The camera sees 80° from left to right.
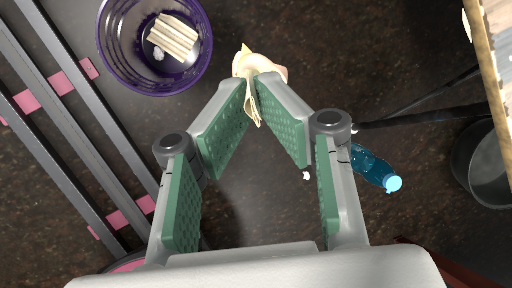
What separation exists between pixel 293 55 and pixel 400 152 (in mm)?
524

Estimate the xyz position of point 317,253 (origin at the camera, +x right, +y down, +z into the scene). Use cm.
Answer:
(1.2, 2.2, 6.1)

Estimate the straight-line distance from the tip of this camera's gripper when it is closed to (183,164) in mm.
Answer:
59

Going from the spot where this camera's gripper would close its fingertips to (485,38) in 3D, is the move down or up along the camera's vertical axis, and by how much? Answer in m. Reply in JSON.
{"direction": "up", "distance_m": 0.070}

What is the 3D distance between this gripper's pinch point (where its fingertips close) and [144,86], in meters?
0.620

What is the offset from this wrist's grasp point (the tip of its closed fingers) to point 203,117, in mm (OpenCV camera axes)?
(-21, 9, -26)

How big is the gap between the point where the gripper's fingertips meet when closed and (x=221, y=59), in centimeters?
81.8

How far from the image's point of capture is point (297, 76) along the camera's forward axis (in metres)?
0.977

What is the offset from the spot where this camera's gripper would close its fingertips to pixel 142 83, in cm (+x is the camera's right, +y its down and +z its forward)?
(-26.8, -12.3, 56.8)

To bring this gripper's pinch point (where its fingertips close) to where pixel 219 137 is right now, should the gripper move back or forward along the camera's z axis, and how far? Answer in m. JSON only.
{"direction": "back", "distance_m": 0.025}

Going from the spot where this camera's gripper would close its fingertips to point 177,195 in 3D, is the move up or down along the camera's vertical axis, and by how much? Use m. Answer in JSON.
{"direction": "down", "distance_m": 0.037}

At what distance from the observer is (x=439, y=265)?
1.015 m

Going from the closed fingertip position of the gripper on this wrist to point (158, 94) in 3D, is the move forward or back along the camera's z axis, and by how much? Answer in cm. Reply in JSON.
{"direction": "forward", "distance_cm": 53.0}

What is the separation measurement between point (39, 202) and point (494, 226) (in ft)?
5.545

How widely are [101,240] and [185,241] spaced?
1064mm

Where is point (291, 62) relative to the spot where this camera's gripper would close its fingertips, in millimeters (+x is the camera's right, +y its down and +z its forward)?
(113, -236, 806)

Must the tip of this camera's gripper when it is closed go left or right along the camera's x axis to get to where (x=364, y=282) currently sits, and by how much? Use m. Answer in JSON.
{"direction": "right", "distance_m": 0.021}

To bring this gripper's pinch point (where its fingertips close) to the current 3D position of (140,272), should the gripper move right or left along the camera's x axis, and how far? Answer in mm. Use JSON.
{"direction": "left", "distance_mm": 23}

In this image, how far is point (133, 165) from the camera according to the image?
0.947 metres

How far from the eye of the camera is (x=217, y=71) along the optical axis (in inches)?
37.06
